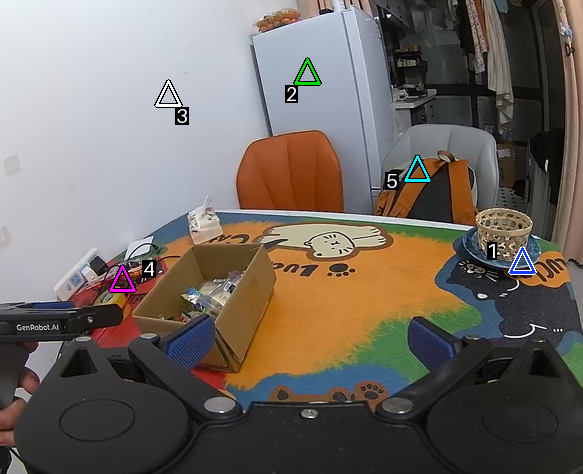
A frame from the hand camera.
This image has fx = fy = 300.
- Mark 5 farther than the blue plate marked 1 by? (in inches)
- 21.3 inches
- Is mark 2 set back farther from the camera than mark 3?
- yes
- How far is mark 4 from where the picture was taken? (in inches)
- 26.2 inches
